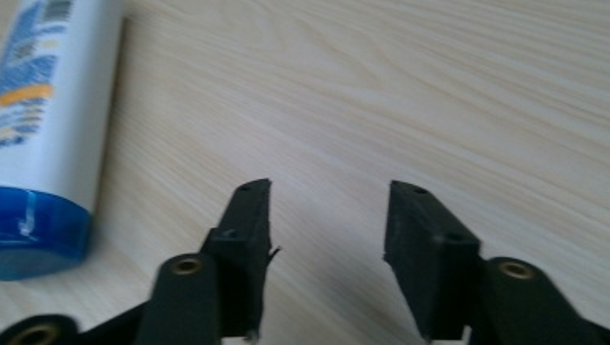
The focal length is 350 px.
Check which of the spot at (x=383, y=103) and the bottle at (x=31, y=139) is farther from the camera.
The spot at (x=383, y=103).

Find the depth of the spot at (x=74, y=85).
0.152 metres.

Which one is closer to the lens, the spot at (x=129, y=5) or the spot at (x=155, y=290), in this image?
The spot at (x=155, y=290).

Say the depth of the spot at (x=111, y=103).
0.186 metres.

